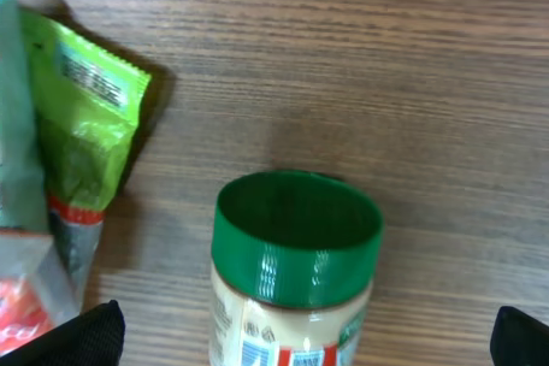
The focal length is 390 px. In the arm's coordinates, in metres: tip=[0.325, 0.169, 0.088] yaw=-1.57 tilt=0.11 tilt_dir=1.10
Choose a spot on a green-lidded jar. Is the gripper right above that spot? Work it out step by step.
Green-lidded jar: at (299, 223)
Going straight down, the gripper lands at: (318, 243)
Error right in the picture ≈ -0.007 m
Error up in the picture ≈ 0.002 m
Picture right, in the arm's axes = (cos(yaw), sin(yaw)) = (cos(-1.57), sin(-1.57)) = (0.001, -1.000)
Picture up, in the arm's axes = (-sin(yaw), cos(yaw)) = (1.000, 0.001)
Move = error right · picture right + error up · picture up = -0.007 · (0.001, -1.000) + 0.002 · (1.000, 0.001) = (0.002, 0.007) m
Target = tip + move = (0.325, 0.169) + (0.002, 0.007) = (0.327, 0.176) m
Distance to move = √(0.002² + 0.007²) = 0.007 m
Lined up (within 0.02 m)? 0.007 < 0.02, so yes
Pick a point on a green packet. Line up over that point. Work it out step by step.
Green packet: at (87, 86)
Going straight down, the gripper lands at: (318, 243)
Error right in the picture ≈ -0.107 m
Error up in the picture ≈ 0.042 m
Picture right, in the arm's axes = (cos(yaw), sin(yaw)) = (cos(-1.57), sin(-1.57)) = (0.001, -1.000)
Picture up, in the arm's axes = (-sin(yaw), cos(yaw)) = (1.000, 0.001)
Move = error right · picture right + error up · picture up = -0.107 · (0.001, -1.000) + 0.042 · (1.000, 0.001) = (0.042, 0.107) m
Target = tip + move = (0.325, 0.169) + (0.042, 0.107) = (0.367, 0.276) m
Distance to move = √(0.042² + 0.107²) = 0.115 m
Lined up to begin with (within 0.02 m)? 0.115 ≥ 0.02, so no
